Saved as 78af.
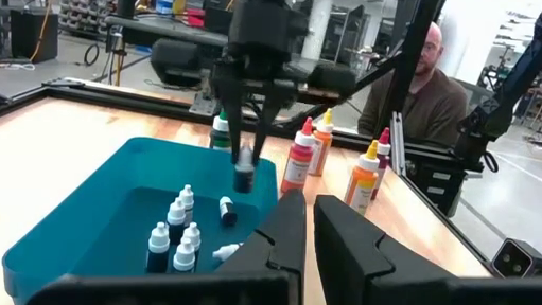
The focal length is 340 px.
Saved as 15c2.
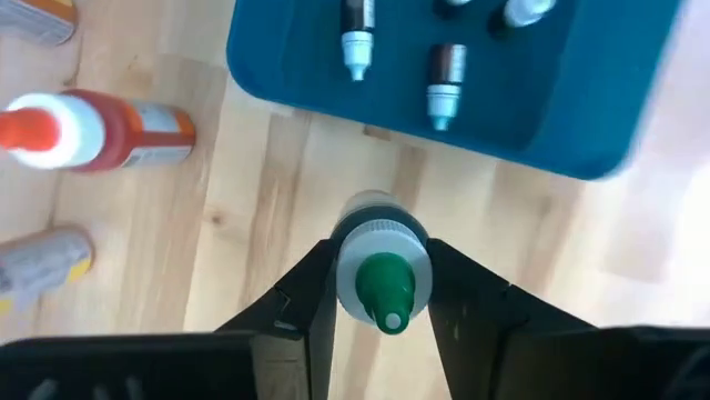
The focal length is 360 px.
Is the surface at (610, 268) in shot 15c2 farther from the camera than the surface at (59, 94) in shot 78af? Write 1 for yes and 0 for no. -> 0
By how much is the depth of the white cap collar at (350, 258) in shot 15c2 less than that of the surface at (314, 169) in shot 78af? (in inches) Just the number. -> 25.2
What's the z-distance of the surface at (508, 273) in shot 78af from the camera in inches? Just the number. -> 17.5
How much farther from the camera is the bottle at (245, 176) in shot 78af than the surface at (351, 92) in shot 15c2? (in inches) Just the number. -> 4.1
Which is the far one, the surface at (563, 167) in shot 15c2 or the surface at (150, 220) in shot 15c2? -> surface at (150, 220) in shot 15c2
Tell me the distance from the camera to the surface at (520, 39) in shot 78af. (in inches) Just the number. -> 179.0
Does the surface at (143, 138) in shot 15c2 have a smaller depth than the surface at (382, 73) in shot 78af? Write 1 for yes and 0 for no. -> 1
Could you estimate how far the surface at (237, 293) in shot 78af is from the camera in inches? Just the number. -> 1.4
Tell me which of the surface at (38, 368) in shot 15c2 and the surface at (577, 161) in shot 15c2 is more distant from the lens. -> surface at (577, 161) in shot 15c2
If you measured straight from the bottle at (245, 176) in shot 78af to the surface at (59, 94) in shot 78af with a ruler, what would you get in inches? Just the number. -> 32.2
